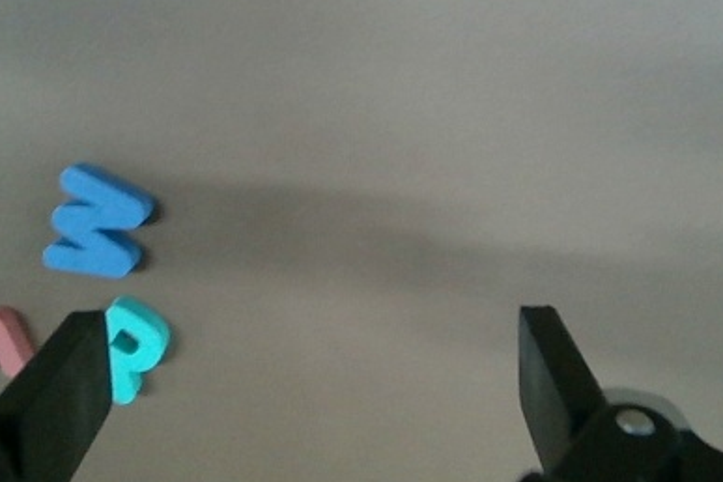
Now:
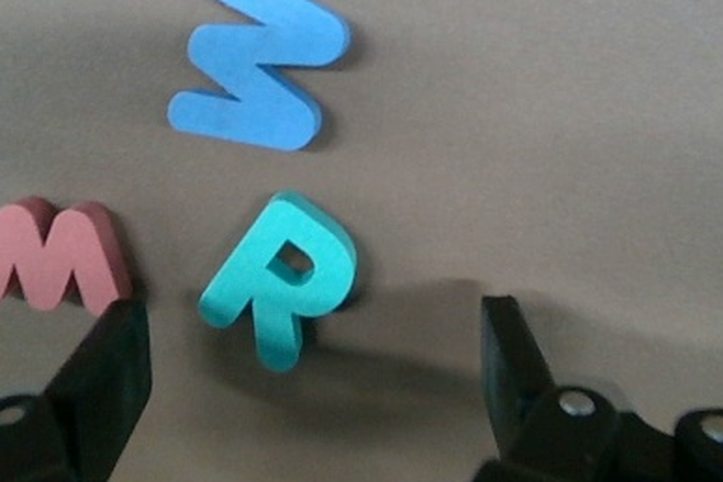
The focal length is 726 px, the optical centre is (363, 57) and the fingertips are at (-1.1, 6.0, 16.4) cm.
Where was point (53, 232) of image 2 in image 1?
out of view
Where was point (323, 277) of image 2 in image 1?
[145, 349]
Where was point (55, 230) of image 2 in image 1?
out of view
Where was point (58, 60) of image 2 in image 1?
out of view
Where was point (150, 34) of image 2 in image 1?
[28, 208]
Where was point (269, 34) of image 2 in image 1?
[99, 212]
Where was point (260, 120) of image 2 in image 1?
[98, 261]
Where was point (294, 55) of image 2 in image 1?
[114, 223]
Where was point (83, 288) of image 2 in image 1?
[0, 361]
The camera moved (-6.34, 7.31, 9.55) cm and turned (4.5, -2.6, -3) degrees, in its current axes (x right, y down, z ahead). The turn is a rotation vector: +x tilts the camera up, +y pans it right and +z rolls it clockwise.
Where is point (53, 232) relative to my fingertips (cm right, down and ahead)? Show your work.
In image 1: out of view, so can't triangulate
Depth: about 16.0 cm
Right of the camera = (x - centre x) * depth / focal length = (53 - 363) * 16.0 / 726 = -6.8 cm
Down from the camera = (y - centre y) * depth / focal length = (232 - 57) * 16.0 / 726 = 3.9 cm
Offset = (right, down, depth) - fingertips = (-6.8, 3.9, 16.0) - (-1.1, 6.0, 16.4) = (-5.7, -2.1, -0.4) cm
Would the fingertips close on that exact spot? no
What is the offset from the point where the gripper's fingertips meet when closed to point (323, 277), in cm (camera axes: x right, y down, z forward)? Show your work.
In image 1: (145, 349)
Lens distortion: small
Corrected for the turn = (145, 349) rotated by (-4.5, 2.6, 3) degrees = (157, 402)
Parallax in x = 157 - 323 = -166 px
Pixels from centre = 157 - 363 = -206 px
Depth = (focal length * move right - pixels from centre * move ahead) / parallax = (726 * (-6.34) - (-206) * 9.55) / (-166) = (-4602.84 - (-1967.3)) / (-166) = -2635.54 / (-166) = 15.9 cm
Right of the camera = (x - centre x) * depth / focal length = (323 - 363) * 15.9 / 726 = -0.9 cm
Down from the camera = (y - centre y) * depth / focal length = (277 - 57) * 15.9 / 726 = 4.8 cm
Offset = (right, down, depth) - fingertips = (-0.9, 4.8, 15.9) - (-1.1, 6.0, 16.4) = (0.2, -1.2, -0.5) cm
Would the fingertips close on that exact spot? maybe
